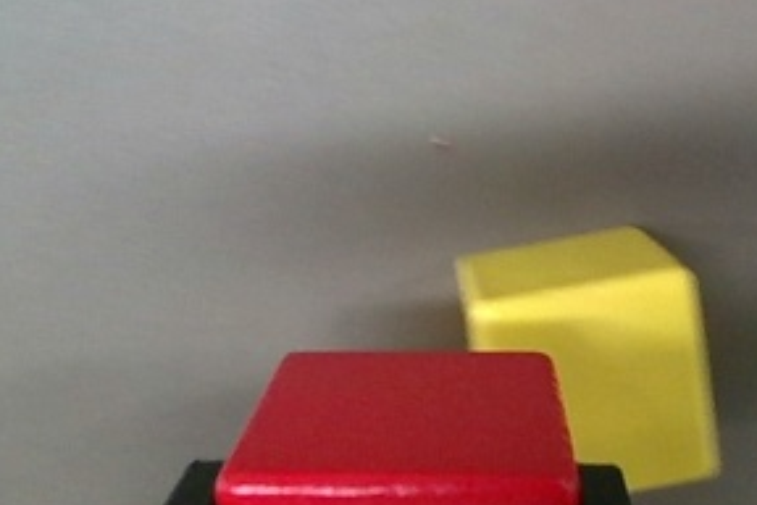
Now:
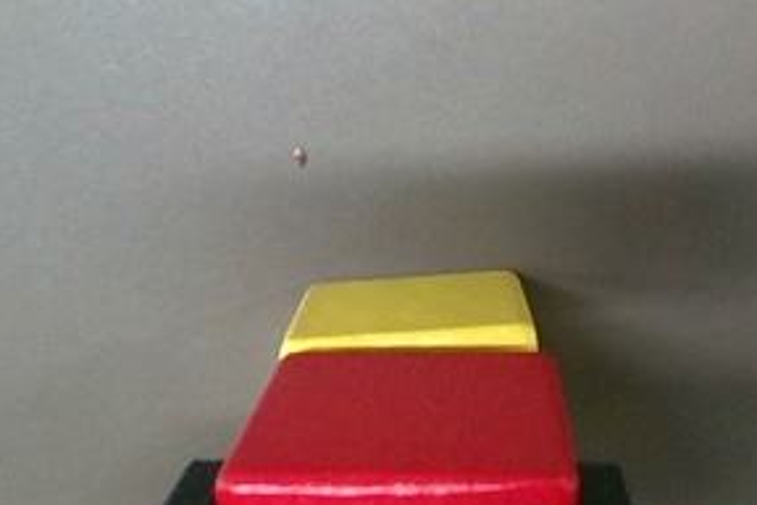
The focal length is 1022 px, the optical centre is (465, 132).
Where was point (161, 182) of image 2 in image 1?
[321, 178]
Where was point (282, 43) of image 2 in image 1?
[418, 44]
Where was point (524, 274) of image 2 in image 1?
[652, 229]
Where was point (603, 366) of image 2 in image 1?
[721, 301]
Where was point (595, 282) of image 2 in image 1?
[709, 228]
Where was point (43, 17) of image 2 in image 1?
[202, 40]
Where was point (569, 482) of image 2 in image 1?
on the gripper
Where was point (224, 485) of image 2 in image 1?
on the gripper
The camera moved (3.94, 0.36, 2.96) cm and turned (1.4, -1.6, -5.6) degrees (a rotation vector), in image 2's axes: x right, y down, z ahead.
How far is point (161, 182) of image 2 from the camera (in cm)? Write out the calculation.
Same point in image 1: (321, 178)
Lens distortion: small
Without the rotation = (321, 178) rotated by (-1.4, 1.6, 5.6) degrees = (345, 190)
Parallax in x = 345 - 161 = 184 px
Pixels from centre = 345 - 465 = -120 px
Depth = (focal length * move right - pixels from centre * move ahead) / parallax = (1022 * 3.94 - (-120) * 2.96) / 184 = (4026.68 - (-355.2)) / 184 = 4381.88 / 184 = 23.8 cm
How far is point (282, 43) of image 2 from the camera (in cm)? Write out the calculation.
Same point in image 1: (418, 44)
Lens distortion: small
Without the rotation = (418, 44) rotated by (-1.4, 1.6, 5.6) degrees = (454, 66)
Parallax in x = 454 - 282 = 172 px
Pixels from centre = 454 - 465 = -11 px
Depth = (focal length * move right - pixels from centre * move ahead) / parallax = (1022 * 3.94 - (-11) * 2.96) / 172 = (4026.68 - (-32.56)) / 172 = 4059.24 / 172 = 23.6 cm
